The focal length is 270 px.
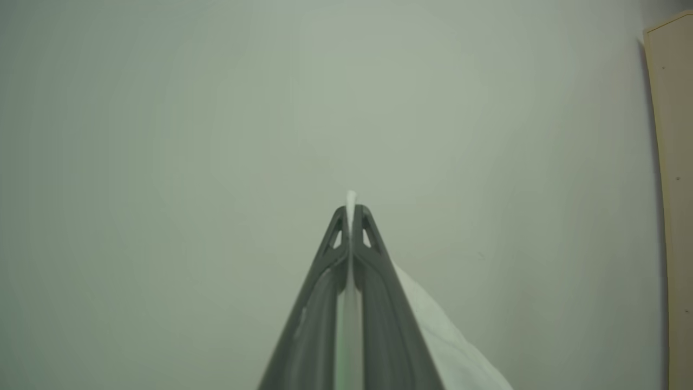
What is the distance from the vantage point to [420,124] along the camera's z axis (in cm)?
42.7

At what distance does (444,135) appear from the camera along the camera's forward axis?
43.3cm

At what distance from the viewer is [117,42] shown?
13.30 inches

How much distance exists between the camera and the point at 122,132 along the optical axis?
0.340 m

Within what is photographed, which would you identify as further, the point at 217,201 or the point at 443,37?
the point at 443,37

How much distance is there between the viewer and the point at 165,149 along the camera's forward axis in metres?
0.354

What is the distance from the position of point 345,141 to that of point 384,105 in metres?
0.089

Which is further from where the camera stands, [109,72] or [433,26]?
[433,26]

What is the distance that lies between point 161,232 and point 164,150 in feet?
0.367

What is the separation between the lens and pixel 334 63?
0.402 m

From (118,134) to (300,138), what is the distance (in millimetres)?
241

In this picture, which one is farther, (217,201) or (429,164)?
(429,164)

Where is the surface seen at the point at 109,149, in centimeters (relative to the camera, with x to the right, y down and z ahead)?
(-31.5, -7.5, 33.6)

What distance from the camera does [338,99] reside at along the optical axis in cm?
40.2

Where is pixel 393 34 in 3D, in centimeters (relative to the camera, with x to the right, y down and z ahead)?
(7.8, -28.1, 42.7)

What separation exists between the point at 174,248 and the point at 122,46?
11.16 inches

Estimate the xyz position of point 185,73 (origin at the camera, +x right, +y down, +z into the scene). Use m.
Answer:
(-0.224, -0.183, 0.357)

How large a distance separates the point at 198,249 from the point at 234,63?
0.269m

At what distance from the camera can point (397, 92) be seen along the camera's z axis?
42.2 centimetres

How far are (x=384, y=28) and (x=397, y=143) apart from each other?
193 millimetres

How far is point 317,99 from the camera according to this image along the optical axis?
39.6cm
